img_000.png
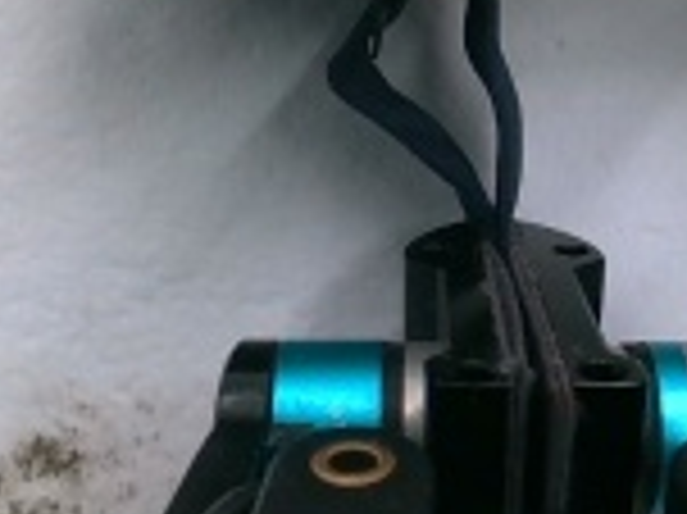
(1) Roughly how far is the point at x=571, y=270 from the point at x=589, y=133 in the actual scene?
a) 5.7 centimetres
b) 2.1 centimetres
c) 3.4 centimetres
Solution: c
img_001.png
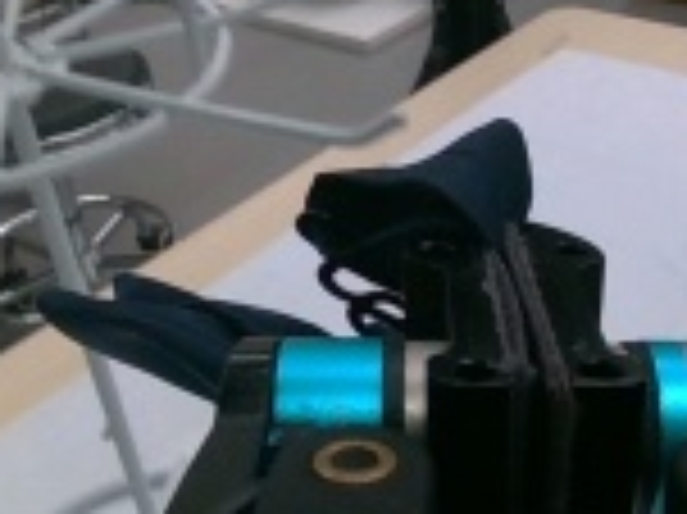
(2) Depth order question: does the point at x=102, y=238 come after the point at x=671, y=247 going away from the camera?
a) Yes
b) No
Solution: a
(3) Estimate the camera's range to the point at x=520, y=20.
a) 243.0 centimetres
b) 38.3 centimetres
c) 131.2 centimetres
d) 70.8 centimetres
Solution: a
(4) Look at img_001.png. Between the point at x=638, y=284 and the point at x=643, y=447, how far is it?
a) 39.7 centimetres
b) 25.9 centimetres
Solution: a
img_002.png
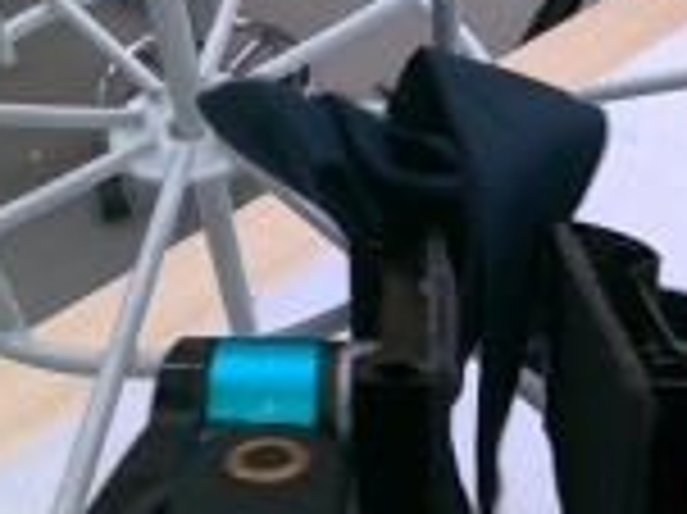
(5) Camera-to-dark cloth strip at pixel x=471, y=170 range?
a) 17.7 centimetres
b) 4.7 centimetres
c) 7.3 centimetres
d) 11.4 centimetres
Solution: d
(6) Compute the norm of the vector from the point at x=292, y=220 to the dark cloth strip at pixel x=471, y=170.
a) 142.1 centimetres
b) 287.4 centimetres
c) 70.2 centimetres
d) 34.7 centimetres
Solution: d
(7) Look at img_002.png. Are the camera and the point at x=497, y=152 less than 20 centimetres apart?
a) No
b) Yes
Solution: b
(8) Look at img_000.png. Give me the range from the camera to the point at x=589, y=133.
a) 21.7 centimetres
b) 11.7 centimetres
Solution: b
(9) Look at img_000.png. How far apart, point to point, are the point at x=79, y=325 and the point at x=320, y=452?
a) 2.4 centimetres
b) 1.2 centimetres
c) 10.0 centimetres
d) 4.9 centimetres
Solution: d
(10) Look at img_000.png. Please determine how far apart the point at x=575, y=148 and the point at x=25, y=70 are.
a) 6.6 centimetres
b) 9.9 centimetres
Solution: a
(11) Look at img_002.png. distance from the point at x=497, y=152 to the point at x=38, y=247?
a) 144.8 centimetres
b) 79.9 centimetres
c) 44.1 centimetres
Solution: a
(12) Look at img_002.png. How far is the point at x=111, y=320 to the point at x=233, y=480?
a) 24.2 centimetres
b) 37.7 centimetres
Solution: b
